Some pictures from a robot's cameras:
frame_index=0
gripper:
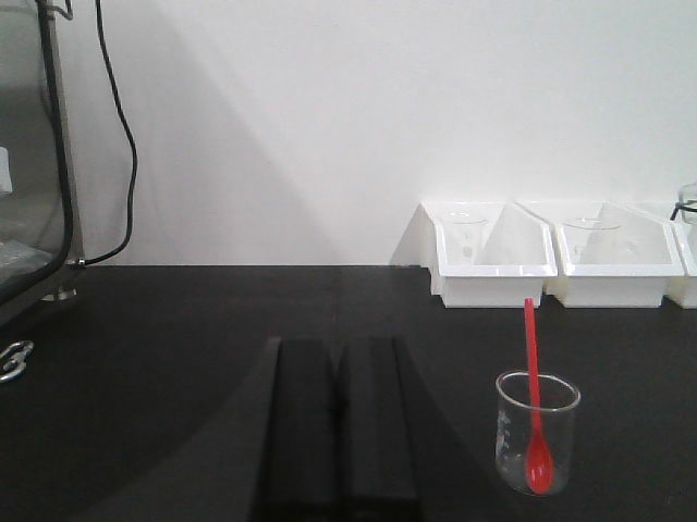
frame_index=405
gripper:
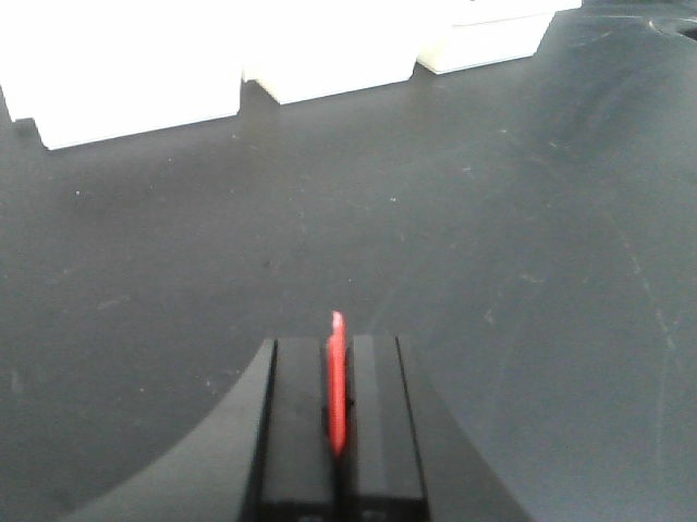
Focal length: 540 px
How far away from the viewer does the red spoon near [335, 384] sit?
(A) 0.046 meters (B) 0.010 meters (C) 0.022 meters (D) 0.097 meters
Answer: (D)
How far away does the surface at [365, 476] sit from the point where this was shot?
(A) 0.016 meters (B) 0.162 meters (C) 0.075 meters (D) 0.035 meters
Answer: (C)
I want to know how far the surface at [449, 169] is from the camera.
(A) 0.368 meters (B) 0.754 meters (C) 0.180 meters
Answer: (A)
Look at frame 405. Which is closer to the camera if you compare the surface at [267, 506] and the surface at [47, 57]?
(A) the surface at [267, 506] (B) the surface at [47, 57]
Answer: (A)
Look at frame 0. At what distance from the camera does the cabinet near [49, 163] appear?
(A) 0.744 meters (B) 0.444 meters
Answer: (A)
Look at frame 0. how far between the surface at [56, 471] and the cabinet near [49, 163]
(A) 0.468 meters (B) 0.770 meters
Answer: (A)
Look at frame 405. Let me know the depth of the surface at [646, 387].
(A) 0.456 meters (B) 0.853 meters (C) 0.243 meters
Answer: (C)
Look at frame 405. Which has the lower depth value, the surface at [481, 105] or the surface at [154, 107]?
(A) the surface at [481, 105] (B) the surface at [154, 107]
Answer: (B)
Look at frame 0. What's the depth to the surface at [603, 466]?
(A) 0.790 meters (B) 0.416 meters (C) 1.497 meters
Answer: (B)
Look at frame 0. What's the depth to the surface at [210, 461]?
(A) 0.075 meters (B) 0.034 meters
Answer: (A)
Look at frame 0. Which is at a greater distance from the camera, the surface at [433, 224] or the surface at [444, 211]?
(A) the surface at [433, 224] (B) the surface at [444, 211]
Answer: (B)
